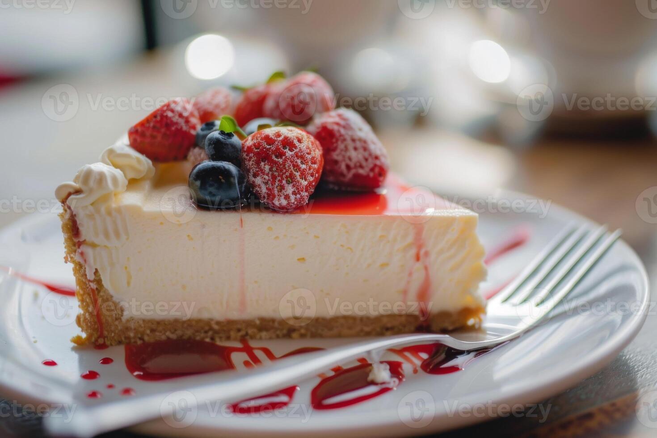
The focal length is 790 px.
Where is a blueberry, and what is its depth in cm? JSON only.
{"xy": [218, 185], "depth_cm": 20.4}
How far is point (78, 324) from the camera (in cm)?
21.4
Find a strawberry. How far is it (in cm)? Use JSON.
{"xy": [282, 166], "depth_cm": 20.6}
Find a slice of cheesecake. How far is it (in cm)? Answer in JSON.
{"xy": [260, 261], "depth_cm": 22.0}
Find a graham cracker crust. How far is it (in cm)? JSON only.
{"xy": [132, 329], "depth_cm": 21.9}
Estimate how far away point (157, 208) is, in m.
0.211
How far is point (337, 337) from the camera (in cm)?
22.5
